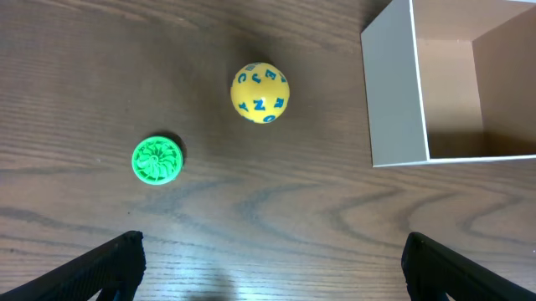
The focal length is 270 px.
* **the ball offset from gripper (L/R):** left by 10 millimetres
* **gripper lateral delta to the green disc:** left by 119 millimetres
